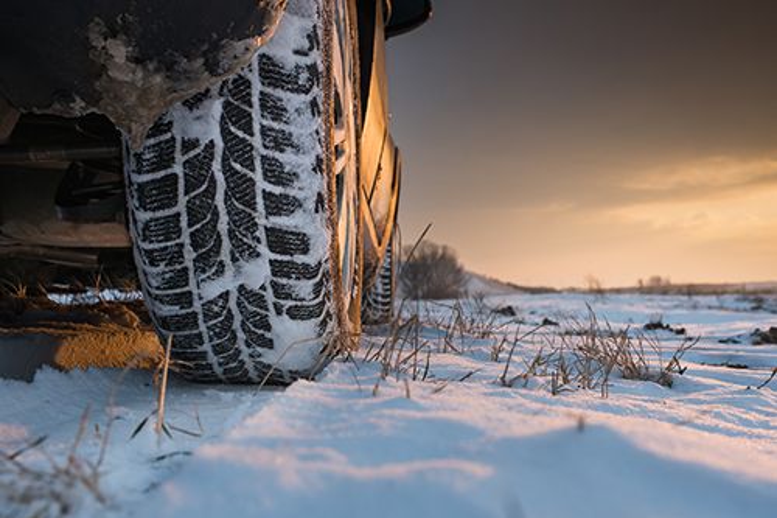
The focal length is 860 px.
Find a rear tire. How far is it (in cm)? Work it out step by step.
Location: (381, 291)
Opposite edges: (373, 324), (393, 235)
Apparent size = √((393 - 373)² + (324 - 235)²) = 91 px
Physical size ≈ 48.0 cm
Distance = focal length × physical size / apparent size = 860 × 48.0 / 91 = 453.6 cm
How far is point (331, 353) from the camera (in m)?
2.442
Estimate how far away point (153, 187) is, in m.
2.214
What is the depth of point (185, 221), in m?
2.225
